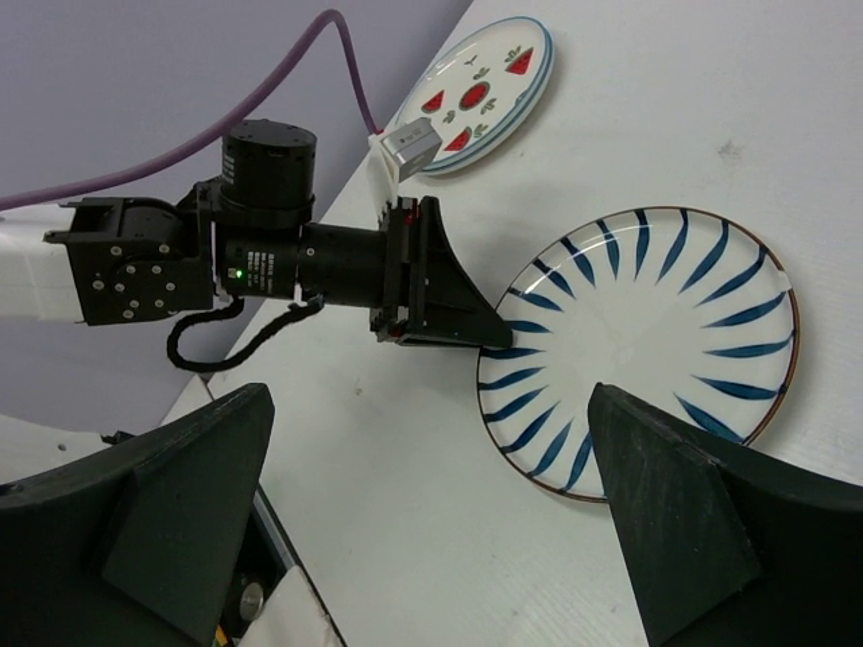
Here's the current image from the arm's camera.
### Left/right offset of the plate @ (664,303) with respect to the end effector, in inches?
Right by 5.9 in

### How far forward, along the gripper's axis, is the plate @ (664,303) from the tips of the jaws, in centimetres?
14.7 cm

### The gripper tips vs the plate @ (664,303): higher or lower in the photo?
Lower

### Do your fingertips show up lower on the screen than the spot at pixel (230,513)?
No

